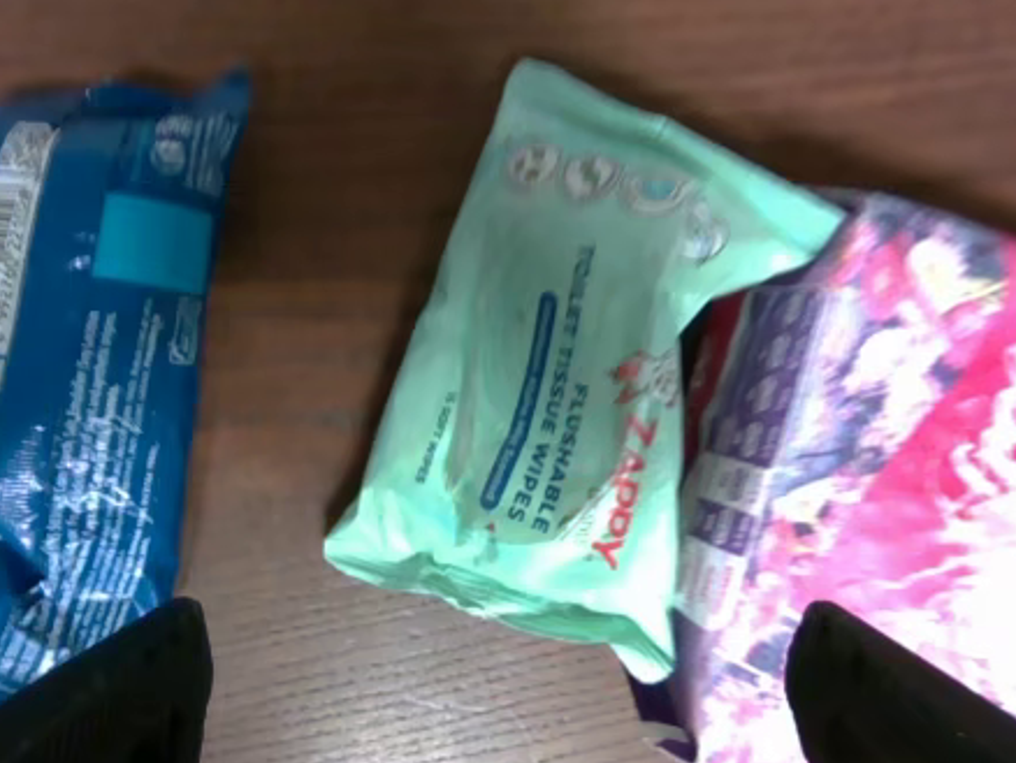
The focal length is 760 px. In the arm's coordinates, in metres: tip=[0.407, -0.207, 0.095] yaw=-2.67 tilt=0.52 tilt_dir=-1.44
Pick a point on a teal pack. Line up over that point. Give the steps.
Teal pack: at (513, 518)
Going straight down, the gripper lands at: (428, 538)
Offset right in the image ≈ 0.017 m
Offset up in the image ≈ 0.006 m
Image right, in the arm's axes = (cos(yaw), sin(yaw)) = (cos(-2.67), sin(-2.67)) = (-0.891, -0.454)
Image up, in the arm's axes = (-sin(yaw), cos(yaw)) = (0.454, -0.891)
Move = offset right · image right + offset up · image up = 0.017 · (-0.891, -0.454) + 0.006 · (0.454, -0.891) = (-0.012, -0.013) m
Goal = tip + move = (0.407, -0.207) + (-0.012, -0.013) = (0.395, -0.220) m
Length of the move = √((-0.012)² + (-0.013)²) = 0.018 m
Lined up before the move (within 0.02 m)? 0.018 < 0.02, so yes
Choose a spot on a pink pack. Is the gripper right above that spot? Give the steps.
Pink pack: at (961, 402)
Going straight down, the gripper lands at: (428, 538)
Offset right in the image ≈ 0.104 m
Offset up in the image ≈ 0.031 m
Image right, in the arm's axes = (cos(yaw), sin(yaw)) = (cos(-2.67), sin(-2.67)) = (-0.891, -0.454)
Image up, in the arm's axes = (-sin(yaw), cos(yaw)) = (0.454, -0.891)
Move = offset right · image right + offset up · image up = 0.104 · (-0.891, -0.454) + 0.031 · (0.454, -0.891) = (-0.079, -0.075) m
Goal = tip + move = (0.407, -0.207) + (-0.079, -0.075) = (0.328, -0.282) m
Length of the move = √((-0.079)² + (-0.075)²) = 0.109 m
Lined up (within 0.02 m)? 0.109 ≥ 0.02, so no
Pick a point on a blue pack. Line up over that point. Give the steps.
Blue pack: at (63, 309)
Going straight down, the gripper lands at: (428, 538)
Offset right in the image ≈ -0.071 m
Offset up in the image ≈ 0.048 m
Image right, in the arm's axes = (cos(yaw), sin(yaw)) = (cos(-2.67), sin(-2.67)) = (-0.891, -0.454)
Image up, in the arm's axes = (-sin(yaw), cos(yaw)) = (0.454, -0.891)
Move = offset right · image right + offset up · image up = -0.071 · (-0.891, -0.454) + 0.048 · (0.454, -0.891) = (0.085, -0.011) m
Goal = tip + move = (0.407, -0.207) + (0.085, -0.011) = (0.492, -0.218) m
Length of the move = √(0.085² + (-0.011)²) = 0.086 m
Lined up before the move (within 0.02 m)? 0.086 ≥ 0.02, so no
